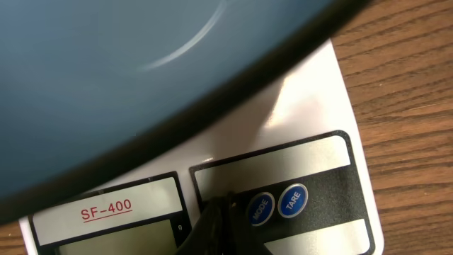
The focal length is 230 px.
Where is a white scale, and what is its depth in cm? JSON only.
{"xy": [277, 154], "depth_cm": 9.7}
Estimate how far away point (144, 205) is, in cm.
9.8
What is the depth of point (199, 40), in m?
0.12
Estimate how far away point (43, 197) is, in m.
0.10
